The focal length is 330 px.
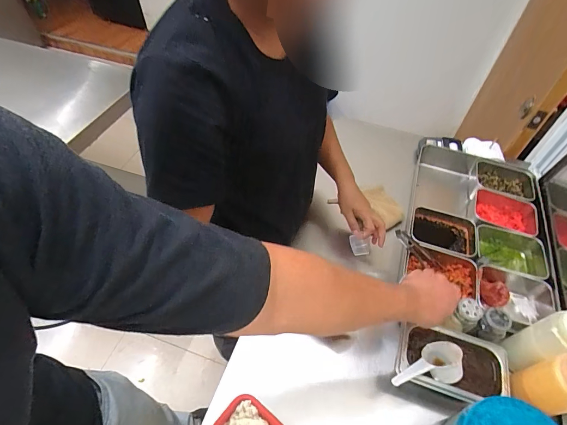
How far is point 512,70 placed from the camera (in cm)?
136.1

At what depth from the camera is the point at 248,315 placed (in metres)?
0.280

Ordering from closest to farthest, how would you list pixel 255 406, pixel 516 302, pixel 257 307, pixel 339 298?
pixel 257 307
pixel 339 298
pixel 255 406
pixel 516 302

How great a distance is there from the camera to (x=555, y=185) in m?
0.775

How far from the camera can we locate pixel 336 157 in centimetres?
70.3

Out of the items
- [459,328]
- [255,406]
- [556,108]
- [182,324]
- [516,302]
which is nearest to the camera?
[182,324]

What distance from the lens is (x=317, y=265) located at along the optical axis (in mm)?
348

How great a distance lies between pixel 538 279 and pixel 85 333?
1436mm

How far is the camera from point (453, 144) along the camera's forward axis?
0.879 meters

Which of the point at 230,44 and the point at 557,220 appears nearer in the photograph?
the point at 230,44

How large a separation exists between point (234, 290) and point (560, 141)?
2.878 feet

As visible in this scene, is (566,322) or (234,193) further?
(234,193)

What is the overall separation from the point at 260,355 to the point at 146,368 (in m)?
0.857

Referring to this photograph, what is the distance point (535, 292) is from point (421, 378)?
1.054 ft

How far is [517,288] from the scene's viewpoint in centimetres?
67.6

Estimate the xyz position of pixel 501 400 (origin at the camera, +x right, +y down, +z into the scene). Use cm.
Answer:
(27.8, 23.9, 41.9)

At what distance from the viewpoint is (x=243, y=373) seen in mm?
618

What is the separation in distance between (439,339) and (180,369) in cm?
108.3

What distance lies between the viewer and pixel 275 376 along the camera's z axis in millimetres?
726

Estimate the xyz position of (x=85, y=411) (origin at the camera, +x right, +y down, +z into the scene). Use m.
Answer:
(-0.257, 0.259, 0.427)

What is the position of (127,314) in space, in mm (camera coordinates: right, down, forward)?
(-105, 68, 221)

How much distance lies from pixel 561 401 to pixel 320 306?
15.75 inches

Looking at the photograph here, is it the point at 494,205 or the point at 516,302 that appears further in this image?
the point at 494,205
